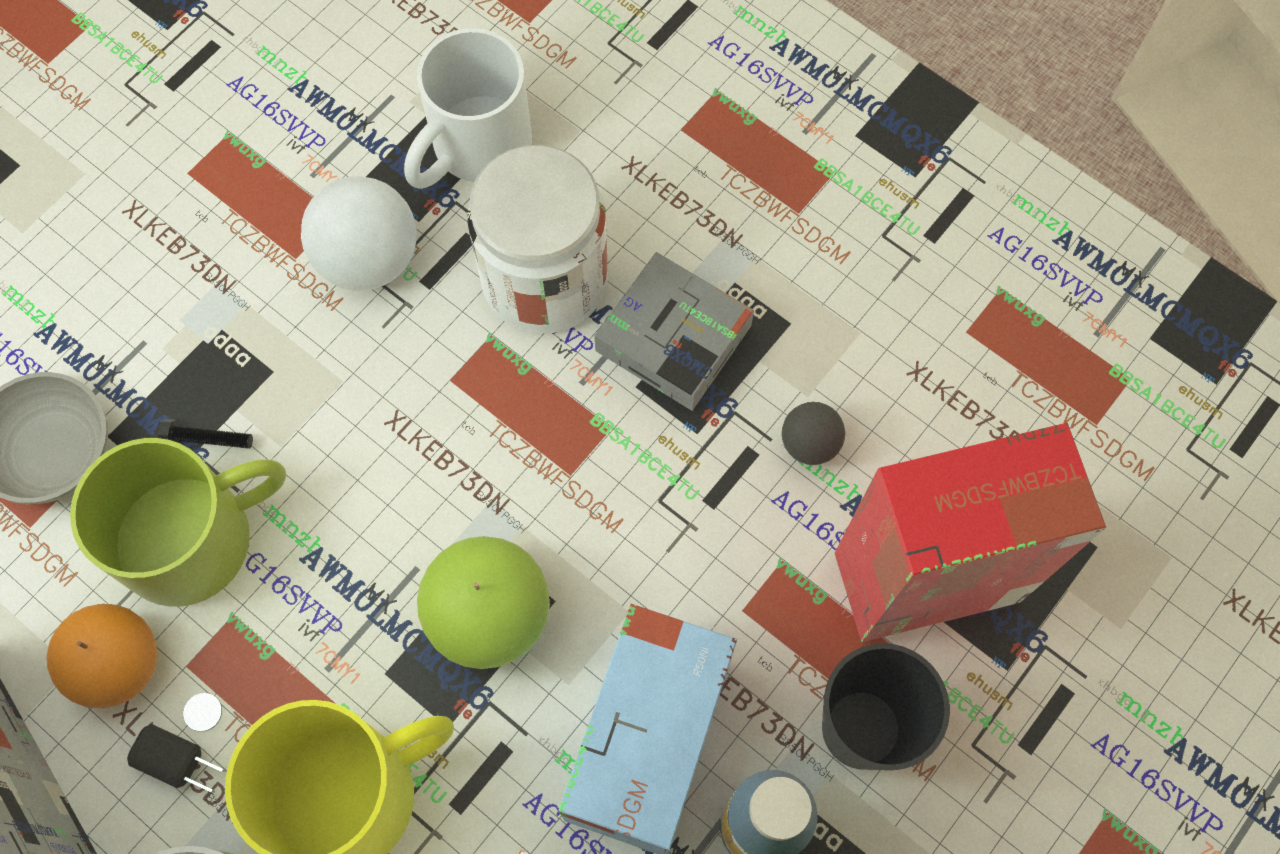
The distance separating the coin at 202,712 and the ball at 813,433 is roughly 40.6 cm.
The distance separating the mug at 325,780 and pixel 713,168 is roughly 47.4 cm.
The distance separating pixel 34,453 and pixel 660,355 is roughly 40.3 cm.
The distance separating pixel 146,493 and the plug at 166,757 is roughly 16.9 cm.
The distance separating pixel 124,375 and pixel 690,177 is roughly 39.8 cm.
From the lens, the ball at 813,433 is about 89.2 cm away.
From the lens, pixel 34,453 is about 92.2 cm away.
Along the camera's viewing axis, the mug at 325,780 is 85.5 cm out.
